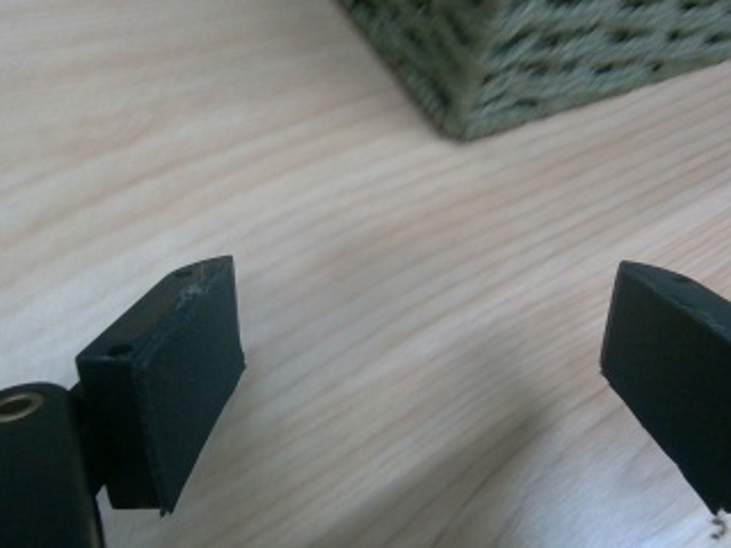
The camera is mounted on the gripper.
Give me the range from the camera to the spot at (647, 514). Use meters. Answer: 0.103 m.
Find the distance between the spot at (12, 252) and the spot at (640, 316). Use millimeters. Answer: 133 mm.
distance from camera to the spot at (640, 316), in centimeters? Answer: 8.5 cm.
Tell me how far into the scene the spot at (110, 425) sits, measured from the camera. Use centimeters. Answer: 6.5 cm.
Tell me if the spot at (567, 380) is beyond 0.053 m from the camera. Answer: Yes.
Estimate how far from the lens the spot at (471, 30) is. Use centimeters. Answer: 11.9 cm.
